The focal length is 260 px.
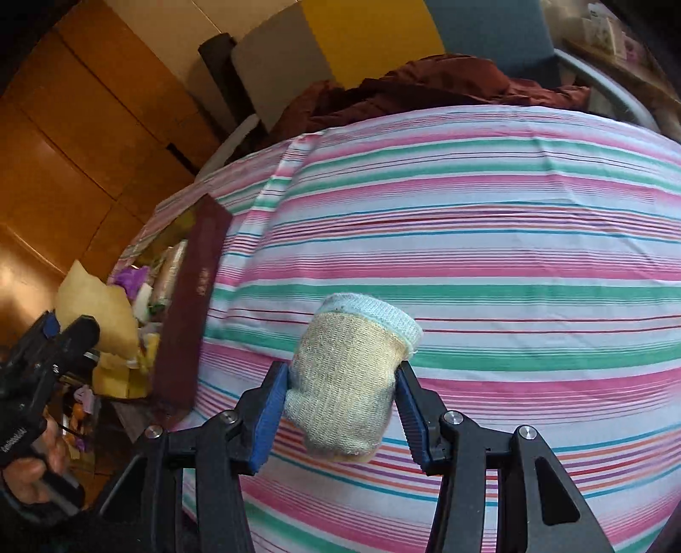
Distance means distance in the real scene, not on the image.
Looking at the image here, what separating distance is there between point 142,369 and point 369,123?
0.42 m

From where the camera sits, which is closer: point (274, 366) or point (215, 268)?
point (274, 366)

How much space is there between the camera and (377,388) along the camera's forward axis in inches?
4.05

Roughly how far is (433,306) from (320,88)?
0.55m

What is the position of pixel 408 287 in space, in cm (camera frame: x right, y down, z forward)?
(4.8, -0.7, 17.7)

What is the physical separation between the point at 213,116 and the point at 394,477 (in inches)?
67.86

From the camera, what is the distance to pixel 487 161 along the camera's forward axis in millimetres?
198

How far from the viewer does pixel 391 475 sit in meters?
0.12

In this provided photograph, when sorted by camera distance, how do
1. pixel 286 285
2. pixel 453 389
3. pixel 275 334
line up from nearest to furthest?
pixel 453 389 < pixel 275 334 < pixel 286 285

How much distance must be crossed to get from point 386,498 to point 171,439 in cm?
11.6

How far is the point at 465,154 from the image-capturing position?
0.21 metres

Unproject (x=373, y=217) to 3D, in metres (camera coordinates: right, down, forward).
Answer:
(0.031, -0.071, 0.222)

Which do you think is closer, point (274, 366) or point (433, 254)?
point (274, 366)

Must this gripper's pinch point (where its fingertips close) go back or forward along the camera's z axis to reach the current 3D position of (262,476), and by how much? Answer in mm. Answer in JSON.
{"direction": "forward", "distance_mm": 19}

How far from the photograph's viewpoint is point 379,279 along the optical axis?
190 millimetres

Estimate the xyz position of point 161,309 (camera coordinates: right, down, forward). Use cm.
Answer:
(-23.2, 1.5, 28.6)

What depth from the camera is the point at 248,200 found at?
0.35 metres

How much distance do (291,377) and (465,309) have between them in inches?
4.41

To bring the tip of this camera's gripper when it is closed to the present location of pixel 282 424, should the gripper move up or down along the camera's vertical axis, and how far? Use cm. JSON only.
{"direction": "down", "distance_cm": 5.0}

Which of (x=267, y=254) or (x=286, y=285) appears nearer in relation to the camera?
(x=286, y=285)

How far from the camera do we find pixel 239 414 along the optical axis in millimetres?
80

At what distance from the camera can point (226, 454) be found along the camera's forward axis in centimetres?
6.0

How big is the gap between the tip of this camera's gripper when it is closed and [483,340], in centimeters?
8.6

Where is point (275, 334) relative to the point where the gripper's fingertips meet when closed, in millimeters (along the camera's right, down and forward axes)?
(-52, -8, 76)

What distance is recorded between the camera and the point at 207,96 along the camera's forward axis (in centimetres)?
100.4

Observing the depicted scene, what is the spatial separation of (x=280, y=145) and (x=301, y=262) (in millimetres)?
326

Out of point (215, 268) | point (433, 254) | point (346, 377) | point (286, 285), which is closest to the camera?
point (346, 377)
